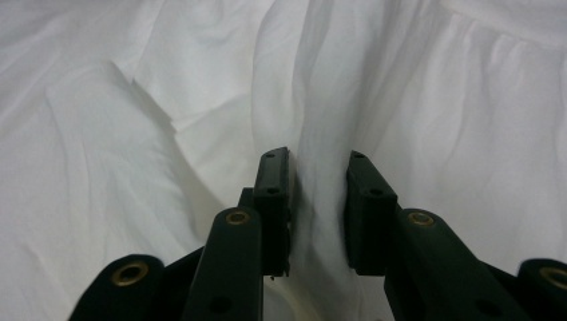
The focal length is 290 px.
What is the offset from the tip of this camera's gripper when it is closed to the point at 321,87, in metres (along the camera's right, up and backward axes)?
(0.007, 0.036, -0.007)

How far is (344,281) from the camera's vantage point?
85mm

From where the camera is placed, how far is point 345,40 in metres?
0.13

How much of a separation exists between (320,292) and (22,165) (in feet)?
0.66

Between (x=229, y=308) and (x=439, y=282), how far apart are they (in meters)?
0.04

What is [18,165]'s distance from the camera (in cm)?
18.0

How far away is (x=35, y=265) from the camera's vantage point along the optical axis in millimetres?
154

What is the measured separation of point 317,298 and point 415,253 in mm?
39

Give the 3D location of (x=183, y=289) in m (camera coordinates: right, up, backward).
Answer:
(-0.021, -0.028, -0.063)

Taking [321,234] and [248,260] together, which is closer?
[248,260]

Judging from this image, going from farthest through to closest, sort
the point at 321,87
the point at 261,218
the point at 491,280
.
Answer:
1. the point at 321,87
2. the point at 261,218
3. the point at 491,280

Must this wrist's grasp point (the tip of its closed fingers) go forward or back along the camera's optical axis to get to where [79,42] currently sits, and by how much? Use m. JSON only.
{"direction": "forward", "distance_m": 0.108}

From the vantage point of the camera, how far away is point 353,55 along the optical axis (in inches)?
4.86

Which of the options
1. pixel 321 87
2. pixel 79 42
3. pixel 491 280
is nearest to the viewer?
pixel 491 280

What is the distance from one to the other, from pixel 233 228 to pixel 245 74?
14.8cm

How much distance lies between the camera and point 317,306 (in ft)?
0.29

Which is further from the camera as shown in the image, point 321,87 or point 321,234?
point 321,87

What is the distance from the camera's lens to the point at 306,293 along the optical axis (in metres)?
0.09

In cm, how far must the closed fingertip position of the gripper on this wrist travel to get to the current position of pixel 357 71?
5.0

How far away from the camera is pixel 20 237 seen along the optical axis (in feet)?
0.53

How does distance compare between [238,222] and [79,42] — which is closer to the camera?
[238,222]

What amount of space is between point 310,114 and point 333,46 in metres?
0.04

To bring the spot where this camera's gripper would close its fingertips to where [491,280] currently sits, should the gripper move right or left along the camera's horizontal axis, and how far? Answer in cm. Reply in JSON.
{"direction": "right", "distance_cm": 2.8}

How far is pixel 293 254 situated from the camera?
0.297 feet

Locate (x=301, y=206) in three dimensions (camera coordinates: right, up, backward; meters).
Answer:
(0.006, -0.015, -0.095)

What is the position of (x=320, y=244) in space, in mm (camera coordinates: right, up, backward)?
(11, -25, -88)
